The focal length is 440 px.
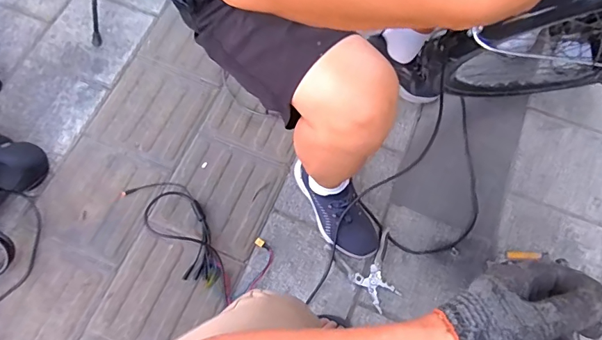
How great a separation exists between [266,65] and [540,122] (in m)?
0.82

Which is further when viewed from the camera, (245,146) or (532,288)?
(245,146)

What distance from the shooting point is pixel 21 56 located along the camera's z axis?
1.10 m

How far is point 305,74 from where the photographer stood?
567 millimetres

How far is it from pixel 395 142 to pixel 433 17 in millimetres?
686

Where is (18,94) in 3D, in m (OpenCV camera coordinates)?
(-0.688, -0.184, 1.062)

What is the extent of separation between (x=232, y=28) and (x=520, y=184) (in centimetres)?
79.4

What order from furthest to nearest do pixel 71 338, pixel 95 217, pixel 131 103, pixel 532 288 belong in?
1. pixel 131 103
2. pixel 95 217
3. pixel 71 338
4. pixel 532 288

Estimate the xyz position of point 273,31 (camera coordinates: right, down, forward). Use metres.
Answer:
(-0.037, -0.188, 0.592)

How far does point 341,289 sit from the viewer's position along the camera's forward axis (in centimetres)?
93.1

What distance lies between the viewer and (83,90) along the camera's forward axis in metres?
1.08

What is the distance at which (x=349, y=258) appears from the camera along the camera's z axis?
950 millimetres

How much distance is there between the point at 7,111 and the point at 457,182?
1093 mm

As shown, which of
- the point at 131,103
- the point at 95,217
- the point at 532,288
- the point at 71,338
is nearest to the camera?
the point at 532,288

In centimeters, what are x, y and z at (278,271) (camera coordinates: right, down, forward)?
(-4.9, 22.1, 95.2)

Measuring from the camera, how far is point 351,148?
591 mm

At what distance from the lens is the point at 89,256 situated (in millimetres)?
939

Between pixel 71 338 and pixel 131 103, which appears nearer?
pixel 71 338

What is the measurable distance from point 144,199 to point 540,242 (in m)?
0.91

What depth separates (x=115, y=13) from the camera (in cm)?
117.6

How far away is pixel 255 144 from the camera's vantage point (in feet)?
3.47

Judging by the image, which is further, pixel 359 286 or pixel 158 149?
pixel 158 149

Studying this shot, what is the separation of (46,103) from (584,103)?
4.473 feet
